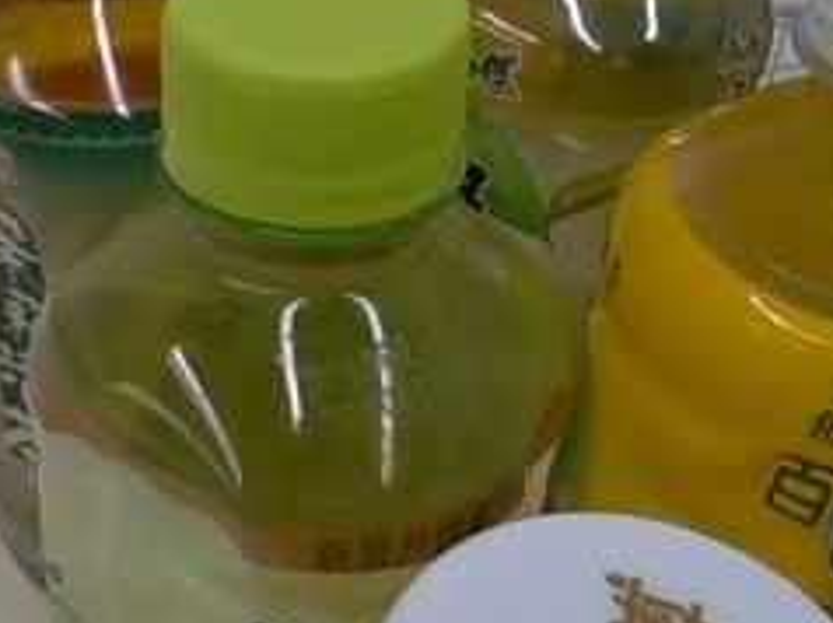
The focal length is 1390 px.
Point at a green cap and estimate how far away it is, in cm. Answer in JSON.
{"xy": [316, 50], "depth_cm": 12.6}
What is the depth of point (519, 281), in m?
0.151
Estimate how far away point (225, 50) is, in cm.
12.6
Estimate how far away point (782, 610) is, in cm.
7.7
